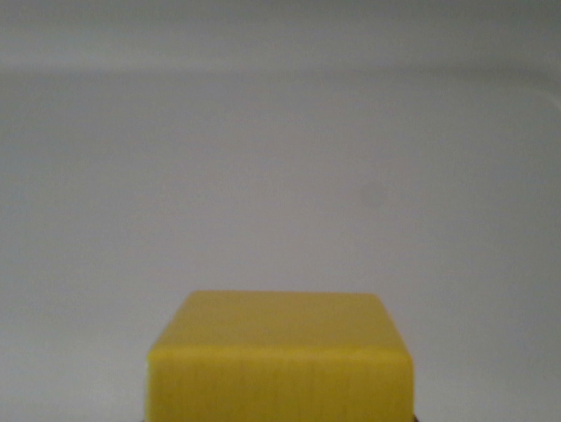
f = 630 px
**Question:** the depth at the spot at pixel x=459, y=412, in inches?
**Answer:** 13.8

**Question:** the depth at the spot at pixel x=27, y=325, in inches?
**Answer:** 14.0

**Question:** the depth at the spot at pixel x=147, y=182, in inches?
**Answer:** 13.5

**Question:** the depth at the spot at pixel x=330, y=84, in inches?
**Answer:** 13.1

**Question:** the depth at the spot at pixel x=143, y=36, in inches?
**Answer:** 13.2

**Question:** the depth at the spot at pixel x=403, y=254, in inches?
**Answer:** 13.5

